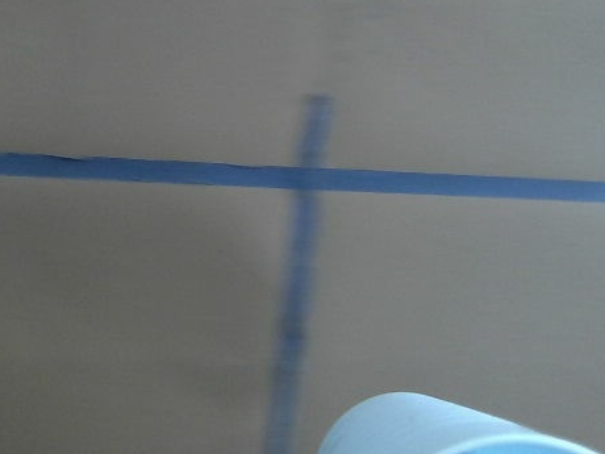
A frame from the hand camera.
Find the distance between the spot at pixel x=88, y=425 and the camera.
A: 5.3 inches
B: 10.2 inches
B
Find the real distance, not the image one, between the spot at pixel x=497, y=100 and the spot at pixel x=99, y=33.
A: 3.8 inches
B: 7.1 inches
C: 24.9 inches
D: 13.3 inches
B
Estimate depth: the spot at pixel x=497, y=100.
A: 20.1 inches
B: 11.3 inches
B
